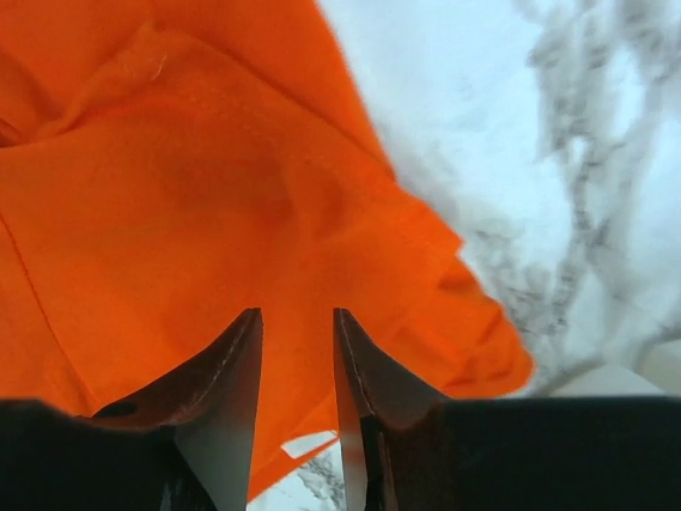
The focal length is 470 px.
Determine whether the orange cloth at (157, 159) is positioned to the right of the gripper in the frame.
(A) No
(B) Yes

A

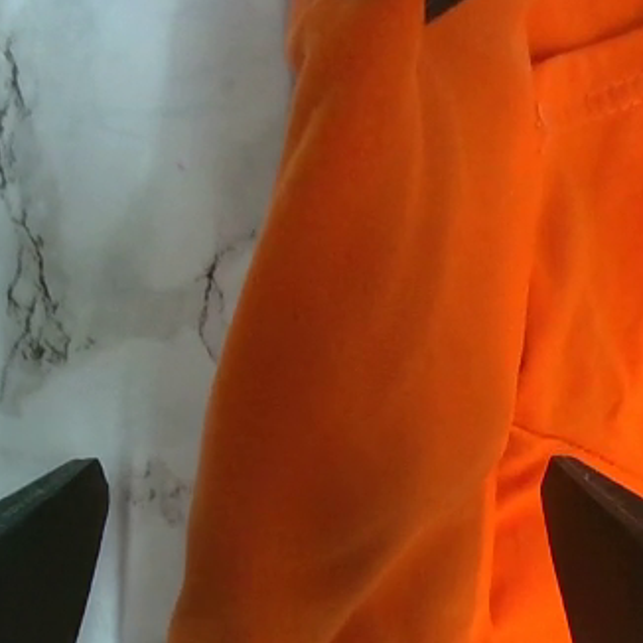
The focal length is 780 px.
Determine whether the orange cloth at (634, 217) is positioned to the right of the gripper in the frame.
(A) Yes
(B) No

A

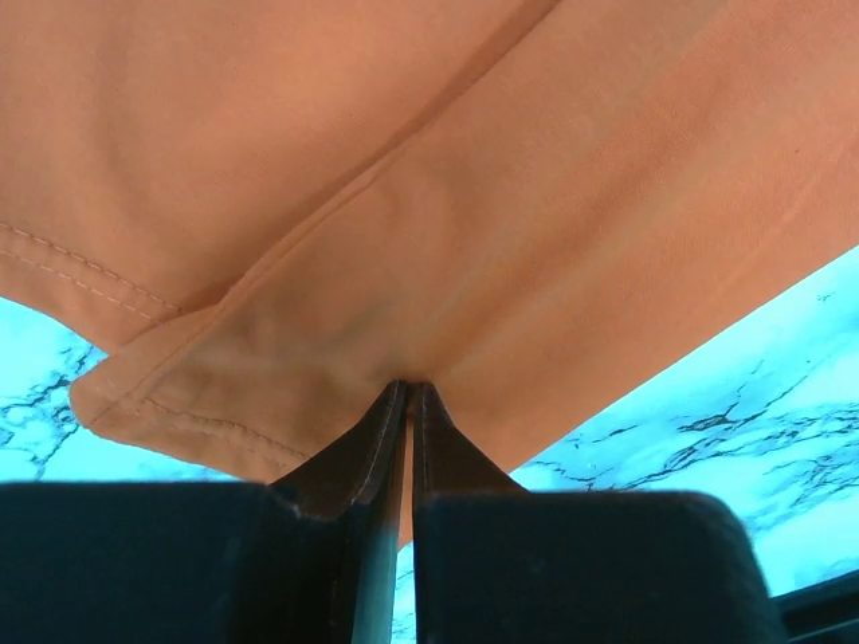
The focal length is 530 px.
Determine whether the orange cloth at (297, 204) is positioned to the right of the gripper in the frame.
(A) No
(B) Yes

A

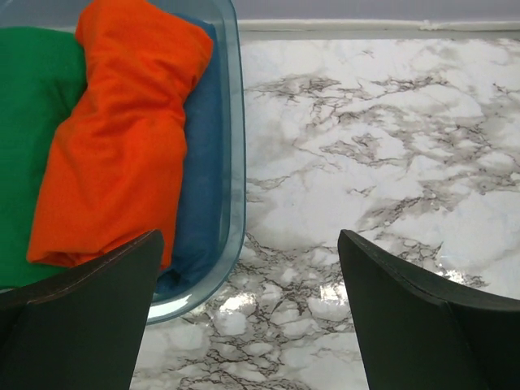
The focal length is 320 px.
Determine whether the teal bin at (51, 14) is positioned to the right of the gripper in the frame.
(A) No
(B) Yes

A

